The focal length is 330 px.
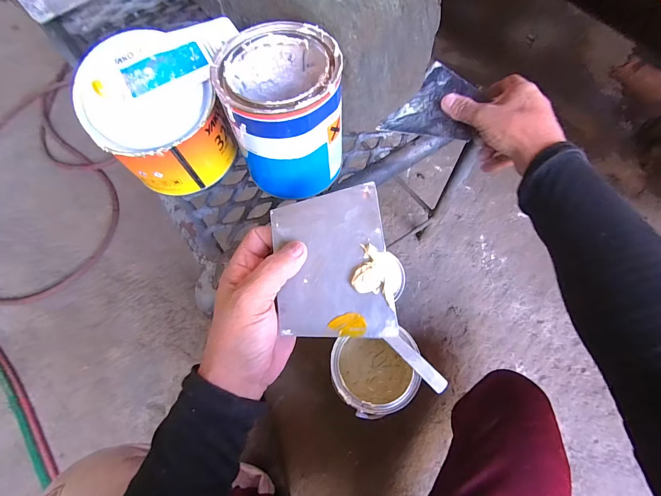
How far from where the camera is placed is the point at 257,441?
613 mm

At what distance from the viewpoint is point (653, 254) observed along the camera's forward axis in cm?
23.3

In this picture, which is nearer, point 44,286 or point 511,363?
point 511,363

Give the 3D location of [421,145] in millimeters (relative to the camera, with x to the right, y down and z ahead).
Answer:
(103, -117, 372)

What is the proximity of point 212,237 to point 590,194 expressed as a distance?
348 millimetres

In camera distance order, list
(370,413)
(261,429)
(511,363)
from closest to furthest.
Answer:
(370,413) < (261,429) < (511,363)

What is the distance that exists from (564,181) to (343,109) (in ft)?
0.695

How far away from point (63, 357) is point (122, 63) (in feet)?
2.536

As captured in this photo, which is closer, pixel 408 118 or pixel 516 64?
pixel 408 118

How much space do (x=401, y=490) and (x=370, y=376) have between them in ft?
0.708

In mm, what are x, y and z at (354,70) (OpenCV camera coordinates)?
(22, -164, 301)

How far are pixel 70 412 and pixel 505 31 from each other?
206.7cm

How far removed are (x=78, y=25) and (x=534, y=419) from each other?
88.0 centimetres

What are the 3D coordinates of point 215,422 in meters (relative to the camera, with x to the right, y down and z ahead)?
(-0.081, 0.122, 0.228)

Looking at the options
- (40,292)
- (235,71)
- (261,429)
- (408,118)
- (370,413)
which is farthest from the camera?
(40,292)

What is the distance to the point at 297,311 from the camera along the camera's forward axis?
0.250 meters

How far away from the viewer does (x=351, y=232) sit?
0.261 metres

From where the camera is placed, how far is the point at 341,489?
0.643 metres

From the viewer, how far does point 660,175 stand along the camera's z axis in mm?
1040

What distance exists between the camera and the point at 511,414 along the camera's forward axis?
1.621ft

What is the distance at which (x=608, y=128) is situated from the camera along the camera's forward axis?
3.852 feet

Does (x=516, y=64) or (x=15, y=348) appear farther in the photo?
(x=516, y=64)

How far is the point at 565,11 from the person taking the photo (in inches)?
47.84
